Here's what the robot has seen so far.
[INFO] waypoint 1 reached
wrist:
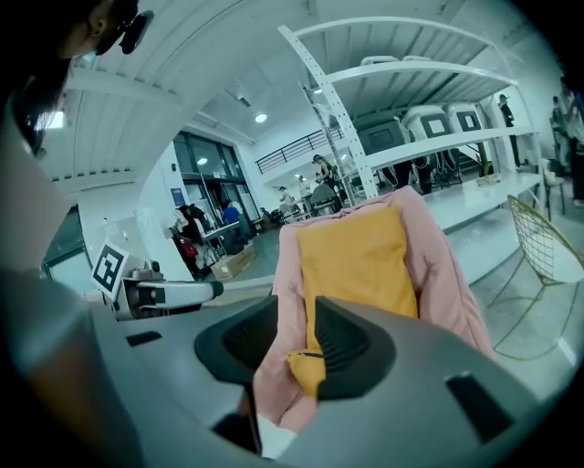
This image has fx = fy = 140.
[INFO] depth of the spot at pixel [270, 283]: 154 cm.
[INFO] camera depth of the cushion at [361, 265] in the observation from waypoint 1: 37 cm.
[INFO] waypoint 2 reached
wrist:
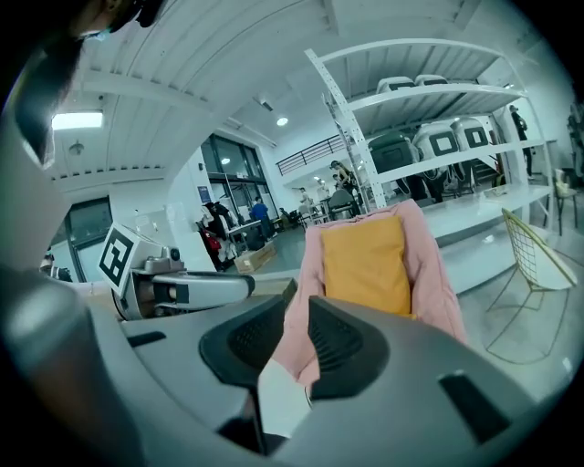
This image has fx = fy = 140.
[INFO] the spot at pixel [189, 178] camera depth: 257 cm.
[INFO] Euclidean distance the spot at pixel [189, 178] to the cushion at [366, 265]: 369 cm.
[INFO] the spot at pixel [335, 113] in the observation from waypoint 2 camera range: 102 cm.
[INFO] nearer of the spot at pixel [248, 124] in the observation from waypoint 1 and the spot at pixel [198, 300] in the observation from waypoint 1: The spot at pixel [198, 300] in the observation from waypoint 1.
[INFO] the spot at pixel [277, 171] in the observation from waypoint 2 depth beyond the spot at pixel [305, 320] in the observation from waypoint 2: 562 cm.
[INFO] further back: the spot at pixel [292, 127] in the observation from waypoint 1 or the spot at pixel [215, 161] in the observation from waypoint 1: The spot at pixel [292, 127] in the observation from waypoint 1.
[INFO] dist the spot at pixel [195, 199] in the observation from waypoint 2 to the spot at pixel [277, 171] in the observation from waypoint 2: 424 cm.
